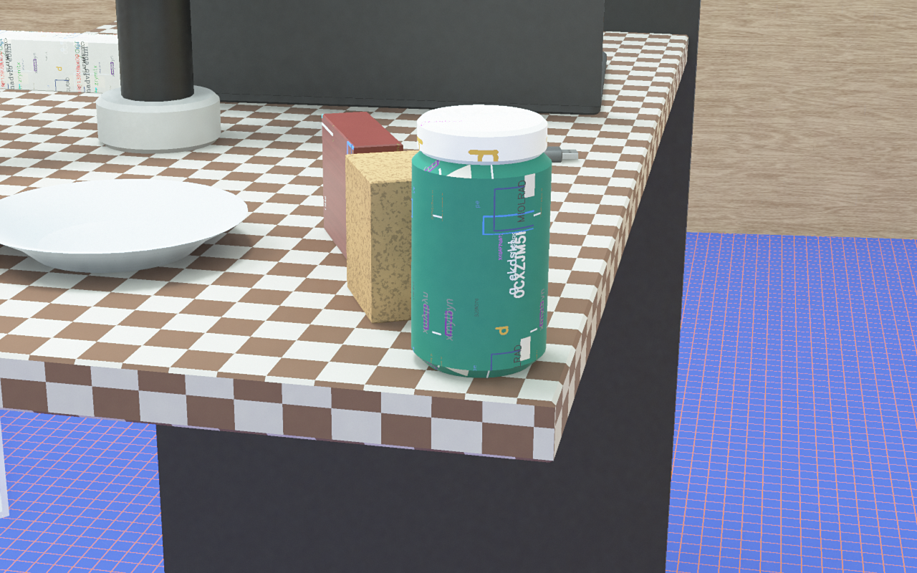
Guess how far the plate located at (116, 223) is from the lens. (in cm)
92 cm.
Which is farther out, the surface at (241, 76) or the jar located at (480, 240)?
The surface at (241, 76).
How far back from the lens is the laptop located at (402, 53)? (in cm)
123 cm.
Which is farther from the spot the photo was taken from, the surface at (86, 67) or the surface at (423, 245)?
The surface at (86, 67).
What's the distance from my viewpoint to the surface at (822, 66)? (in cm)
400 cm.
